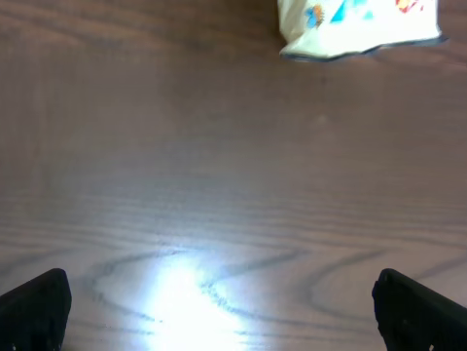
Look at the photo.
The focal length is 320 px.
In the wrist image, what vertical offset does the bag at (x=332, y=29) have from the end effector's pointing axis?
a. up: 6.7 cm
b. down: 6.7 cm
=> a. up: 6.7 cm
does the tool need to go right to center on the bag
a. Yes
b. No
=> a. Yes
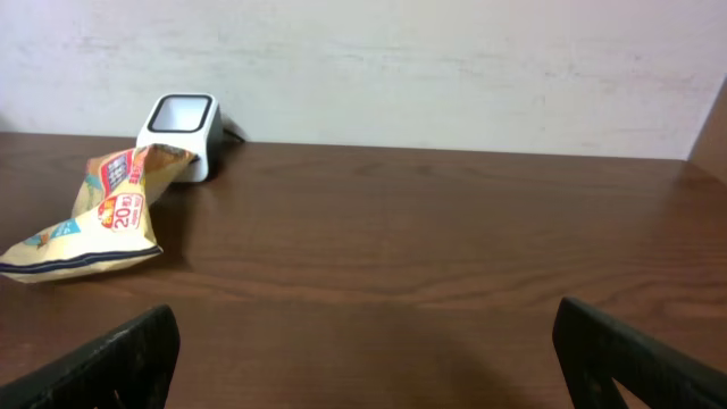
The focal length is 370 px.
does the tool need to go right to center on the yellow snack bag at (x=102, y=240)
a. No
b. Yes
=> a. No
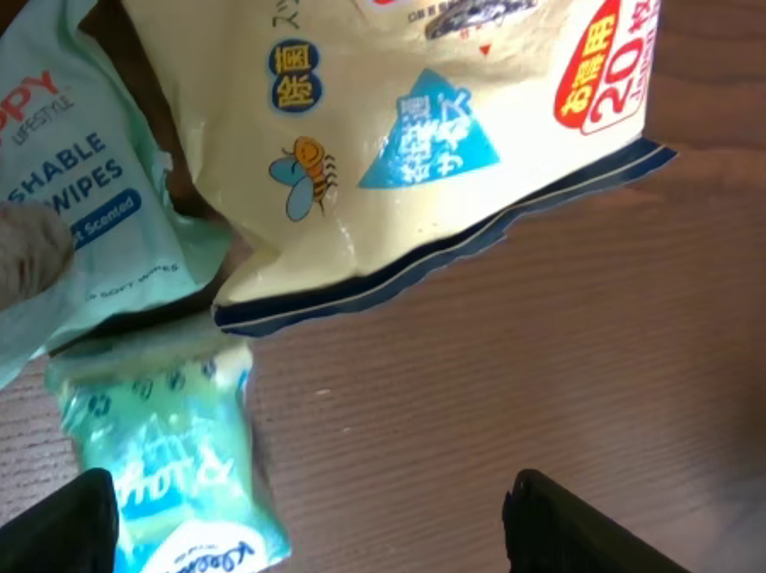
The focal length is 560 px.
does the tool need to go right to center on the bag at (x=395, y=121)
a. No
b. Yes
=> b. Yes
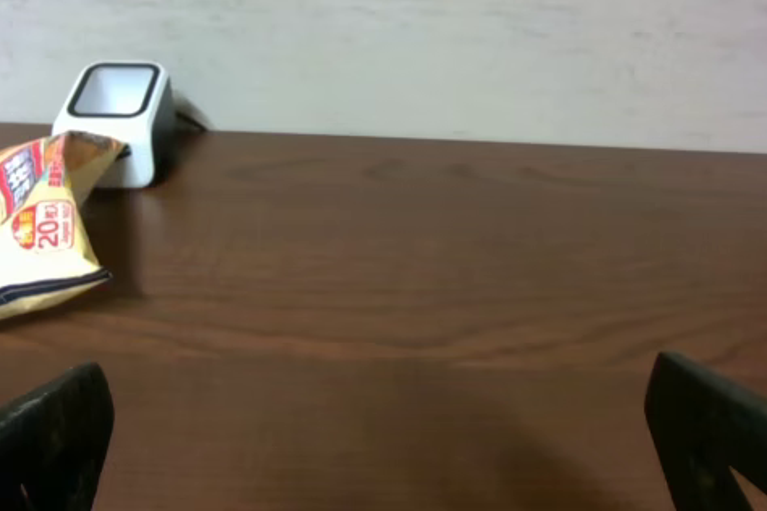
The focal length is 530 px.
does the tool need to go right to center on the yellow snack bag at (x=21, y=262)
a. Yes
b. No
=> b. No
